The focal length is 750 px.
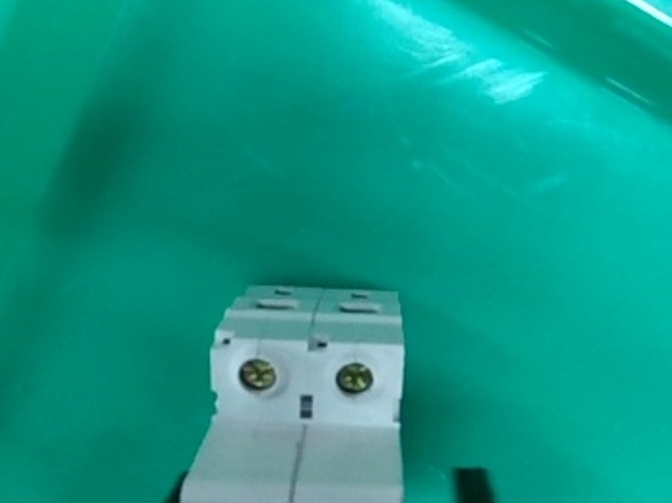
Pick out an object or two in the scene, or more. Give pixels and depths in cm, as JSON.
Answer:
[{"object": "circuit breaker", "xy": [298, 424], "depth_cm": 13.8}, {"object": "green tray", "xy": [51, 55], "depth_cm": 15.5}]

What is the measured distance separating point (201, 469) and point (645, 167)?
0.377 ft

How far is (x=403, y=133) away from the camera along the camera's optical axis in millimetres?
168

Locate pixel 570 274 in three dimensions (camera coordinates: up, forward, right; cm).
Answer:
(-0.5, 17.3, 5.5)

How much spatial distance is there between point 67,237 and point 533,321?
0.364ft

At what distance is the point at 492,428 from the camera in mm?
183

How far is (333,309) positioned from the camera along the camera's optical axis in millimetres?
159

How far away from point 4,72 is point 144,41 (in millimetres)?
32

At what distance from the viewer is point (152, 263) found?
17.9 cm

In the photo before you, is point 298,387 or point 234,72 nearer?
point 298,387

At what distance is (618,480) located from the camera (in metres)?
0.185

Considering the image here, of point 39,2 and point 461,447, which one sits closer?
point 39,2

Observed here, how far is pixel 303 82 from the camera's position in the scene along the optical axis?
0.167m

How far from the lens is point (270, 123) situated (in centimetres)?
16.9

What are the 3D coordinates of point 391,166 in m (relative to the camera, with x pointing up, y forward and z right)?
(0.019, 0.170, 0.013)

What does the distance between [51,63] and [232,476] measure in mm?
91

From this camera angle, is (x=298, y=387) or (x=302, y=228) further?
(x=302, y=228)

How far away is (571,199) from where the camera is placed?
16.9cm
